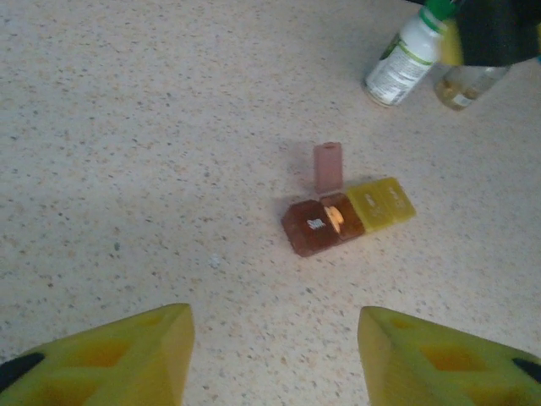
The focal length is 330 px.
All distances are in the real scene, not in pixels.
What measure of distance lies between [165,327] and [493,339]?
0.307m

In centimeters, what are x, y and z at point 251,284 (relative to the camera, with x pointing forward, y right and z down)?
(23.1, -1.3, 5.7)

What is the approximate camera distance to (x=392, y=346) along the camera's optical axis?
0.227ft

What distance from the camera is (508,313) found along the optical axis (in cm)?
29.6

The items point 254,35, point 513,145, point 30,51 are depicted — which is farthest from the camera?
point 513,145

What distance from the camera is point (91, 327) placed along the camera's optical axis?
188mm

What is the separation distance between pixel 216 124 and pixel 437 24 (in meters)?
0.221

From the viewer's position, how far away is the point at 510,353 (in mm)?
65

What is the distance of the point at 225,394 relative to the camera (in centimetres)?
19.4

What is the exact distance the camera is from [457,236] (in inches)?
12.66

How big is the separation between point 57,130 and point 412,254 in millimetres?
301

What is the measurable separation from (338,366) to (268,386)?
52 mm

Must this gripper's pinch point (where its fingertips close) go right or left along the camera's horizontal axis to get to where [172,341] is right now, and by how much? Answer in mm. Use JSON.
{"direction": "left", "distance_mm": 24}

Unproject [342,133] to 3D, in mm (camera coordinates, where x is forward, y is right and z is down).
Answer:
(335, 74, -71)

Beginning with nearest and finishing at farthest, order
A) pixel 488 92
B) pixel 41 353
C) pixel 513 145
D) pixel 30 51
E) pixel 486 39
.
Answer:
1. pixel 41 353
2. pixel 486 39
3. pixel 30 51
4. pixel 513 145
5. pixel 488 92

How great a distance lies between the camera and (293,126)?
12.46 inches

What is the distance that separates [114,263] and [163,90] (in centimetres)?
15.7

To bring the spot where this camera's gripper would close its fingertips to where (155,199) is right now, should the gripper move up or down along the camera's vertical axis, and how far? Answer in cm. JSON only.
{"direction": "up", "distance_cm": 3.7}

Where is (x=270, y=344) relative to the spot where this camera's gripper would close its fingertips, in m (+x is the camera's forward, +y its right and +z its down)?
(0.123, -0.001, 0.059)

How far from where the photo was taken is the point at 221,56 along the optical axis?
1.081 ft

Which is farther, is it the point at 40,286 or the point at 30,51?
the point at 30,51

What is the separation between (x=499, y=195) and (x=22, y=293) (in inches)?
17.69

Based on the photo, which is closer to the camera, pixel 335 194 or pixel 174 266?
pixel 174 266

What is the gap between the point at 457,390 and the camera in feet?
0.180

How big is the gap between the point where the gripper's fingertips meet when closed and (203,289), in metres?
0.135

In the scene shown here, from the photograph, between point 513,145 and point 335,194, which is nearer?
point 335,194

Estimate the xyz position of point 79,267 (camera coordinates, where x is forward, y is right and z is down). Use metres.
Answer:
(0.200, -0.117, 0.040)
